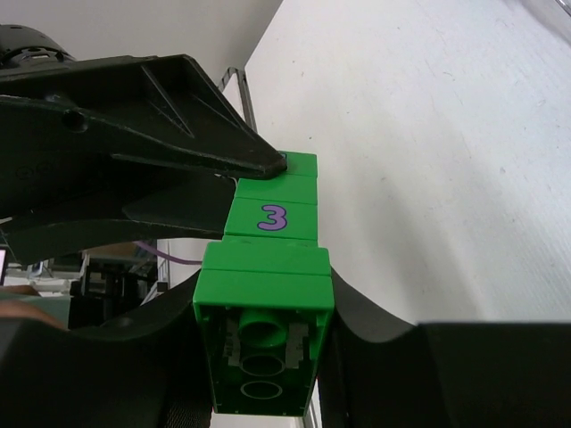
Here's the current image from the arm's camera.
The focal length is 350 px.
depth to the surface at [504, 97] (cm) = 28.2
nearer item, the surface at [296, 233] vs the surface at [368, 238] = surface at [296, 233]
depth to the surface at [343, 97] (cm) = 45.4
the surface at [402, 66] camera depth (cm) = 37.6
